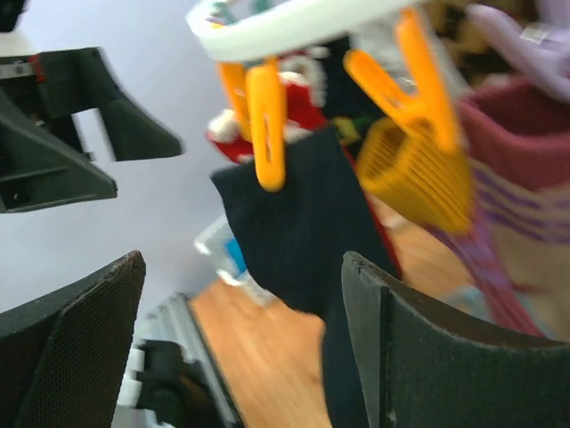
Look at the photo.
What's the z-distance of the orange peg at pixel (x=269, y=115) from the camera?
It's 0.183m away.
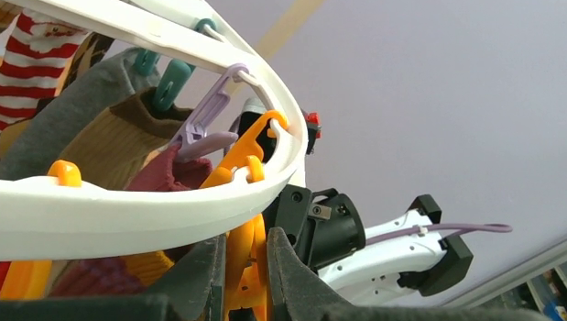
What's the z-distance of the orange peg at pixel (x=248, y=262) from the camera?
It's 0.129m away.
